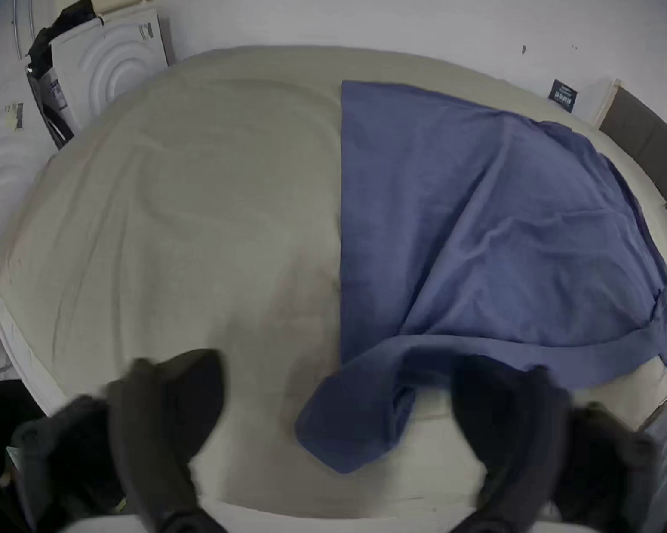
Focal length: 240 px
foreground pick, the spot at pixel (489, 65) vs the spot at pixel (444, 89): The spot at pixel (444, 89)
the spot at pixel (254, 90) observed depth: 32.9 cm
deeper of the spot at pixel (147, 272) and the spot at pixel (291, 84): The spot at pixel (291, 84)
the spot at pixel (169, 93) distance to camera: 37.6 cm
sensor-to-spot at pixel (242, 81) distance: 36.4 cm
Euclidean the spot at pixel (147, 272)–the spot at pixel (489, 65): 126.9 cm
